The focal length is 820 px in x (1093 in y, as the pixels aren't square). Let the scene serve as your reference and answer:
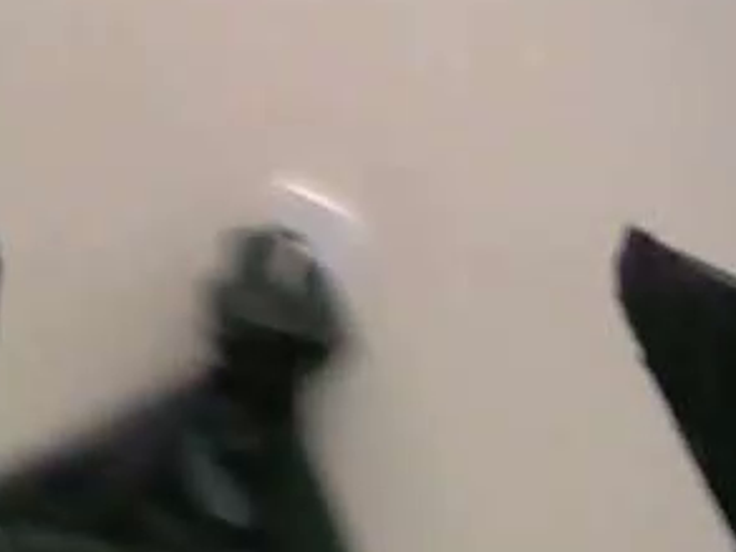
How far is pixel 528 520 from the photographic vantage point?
0.47 metres

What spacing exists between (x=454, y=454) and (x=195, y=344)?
0.506 feet

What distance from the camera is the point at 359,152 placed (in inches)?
19.20

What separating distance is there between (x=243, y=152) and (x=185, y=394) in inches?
4.47

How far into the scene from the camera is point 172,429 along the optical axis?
45.0cm

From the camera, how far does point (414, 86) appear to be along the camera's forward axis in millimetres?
492

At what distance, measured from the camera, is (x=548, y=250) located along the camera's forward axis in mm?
483

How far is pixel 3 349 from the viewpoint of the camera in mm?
472

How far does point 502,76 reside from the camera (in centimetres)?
49.2

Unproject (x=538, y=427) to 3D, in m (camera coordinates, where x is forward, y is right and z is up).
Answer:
(0.474, 0.090, -0.062)

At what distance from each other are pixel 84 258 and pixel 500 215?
0.25 metres

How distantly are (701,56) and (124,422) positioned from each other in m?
0.36

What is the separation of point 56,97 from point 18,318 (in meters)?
0.11

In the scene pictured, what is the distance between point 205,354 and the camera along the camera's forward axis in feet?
1.56

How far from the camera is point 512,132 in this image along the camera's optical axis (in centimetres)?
48.9

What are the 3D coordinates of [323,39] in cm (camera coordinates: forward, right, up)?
(49.4, -2.8, 10.7)

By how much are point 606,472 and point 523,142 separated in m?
0.14

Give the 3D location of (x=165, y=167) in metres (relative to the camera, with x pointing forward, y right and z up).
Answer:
(0.486, -0.124, 0.050)
